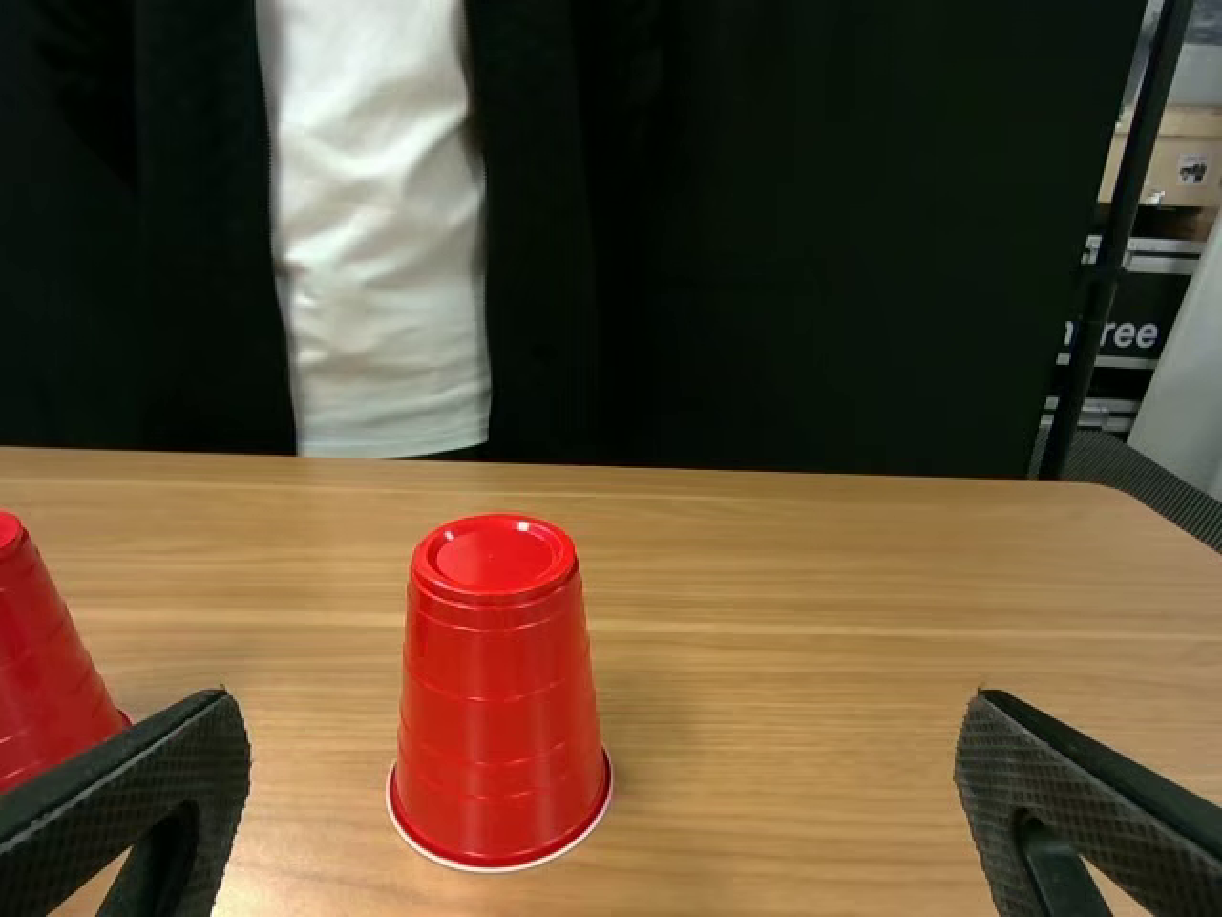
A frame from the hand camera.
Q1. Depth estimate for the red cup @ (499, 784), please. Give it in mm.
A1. 273

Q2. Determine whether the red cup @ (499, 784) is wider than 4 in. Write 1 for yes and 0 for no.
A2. 0

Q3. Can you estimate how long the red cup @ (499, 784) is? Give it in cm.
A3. 13.6

